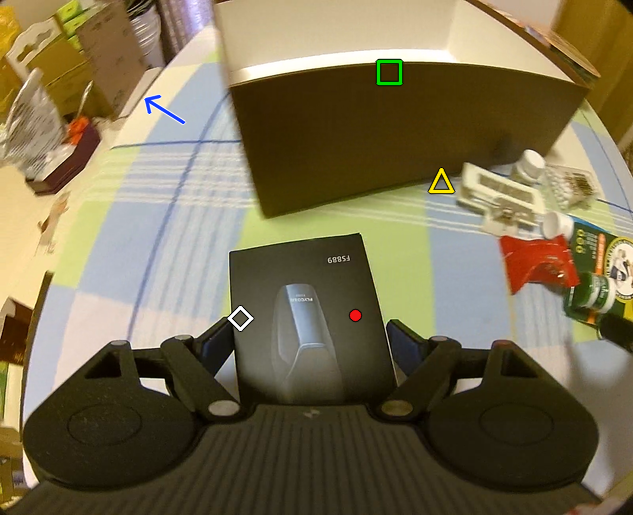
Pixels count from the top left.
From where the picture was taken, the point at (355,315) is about 13.0 cm away.
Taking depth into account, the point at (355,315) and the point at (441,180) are 17.3 cm apart.
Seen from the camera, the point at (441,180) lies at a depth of 24.1 cm.
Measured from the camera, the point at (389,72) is 12.5 cm away.
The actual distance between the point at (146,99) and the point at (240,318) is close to 34.4 cm.
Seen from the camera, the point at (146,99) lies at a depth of 30.4 cm.
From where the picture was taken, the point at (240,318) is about 13.1 cm away.
